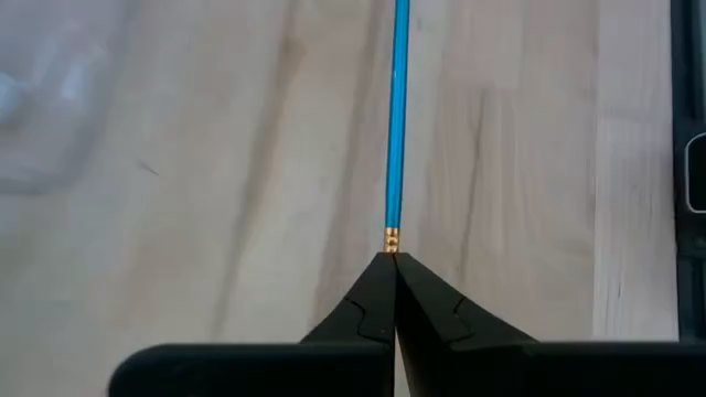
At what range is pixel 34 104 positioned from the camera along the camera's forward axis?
0.641 feet

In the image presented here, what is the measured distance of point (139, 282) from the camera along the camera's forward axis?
0.581 ft

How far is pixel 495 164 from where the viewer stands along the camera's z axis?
0.648 ft

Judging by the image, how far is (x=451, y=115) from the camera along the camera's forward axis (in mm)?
203

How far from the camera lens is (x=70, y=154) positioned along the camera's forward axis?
19.0 cm

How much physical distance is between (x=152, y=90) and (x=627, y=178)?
0.891ft

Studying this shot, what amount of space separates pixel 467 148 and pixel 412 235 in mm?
59

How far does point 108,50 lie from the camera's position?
0.670 feet

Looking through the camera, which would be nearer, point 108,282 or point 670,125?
point 108,282

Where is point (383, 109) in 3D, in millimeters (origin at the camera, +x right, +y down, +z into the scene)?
(16, -52, 202)

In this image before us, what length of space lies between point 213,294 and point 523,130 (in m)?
0.19

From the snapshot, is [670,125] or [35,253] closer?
[35,253]

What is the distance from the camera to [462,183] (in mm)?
194

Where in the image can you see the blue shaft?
(398,99)

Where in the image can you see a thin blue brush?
(394, 121)

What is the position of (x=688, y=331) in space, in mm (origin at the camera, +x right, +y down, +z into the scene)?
(171, 66, 182)

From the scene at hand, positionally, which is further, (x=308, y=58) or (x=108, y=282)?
(x=308, y=58)

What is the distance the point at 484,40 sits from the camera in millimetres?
215

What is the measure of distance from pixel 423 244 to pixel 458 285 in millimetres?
27
